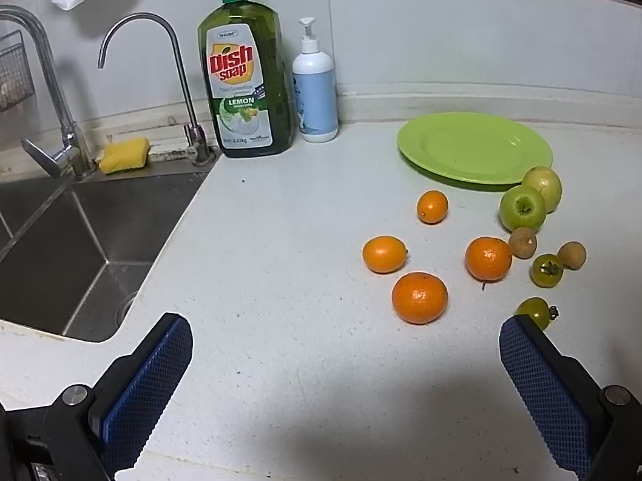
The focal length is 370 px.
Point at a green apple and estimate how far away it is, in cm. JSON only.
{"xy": [521, 206], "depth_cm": 34.0}
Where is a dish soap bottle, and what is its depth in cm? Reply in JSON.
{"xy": [246, 82], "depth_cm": 47.1}
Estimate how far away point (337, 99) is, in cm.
60.6
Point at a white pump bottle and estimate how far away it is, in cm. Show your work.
Position in the image: (314, 90)
Edge pixels: (293, 82), (335, 77)
Size in pixels = √((335 - 293)² + (82 - 77)²) = 42 px
True size ≈ 6.1 cm
Distance from the camera = focal length · true size / size in pixels = 370 · 6.1 / 42 = 53.7 cm
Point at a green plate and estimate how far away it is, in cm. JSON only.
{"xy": [473, 148], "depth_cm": 51.1}
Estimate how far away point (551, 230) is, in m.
0.36
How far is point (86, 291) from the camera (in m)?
0.60
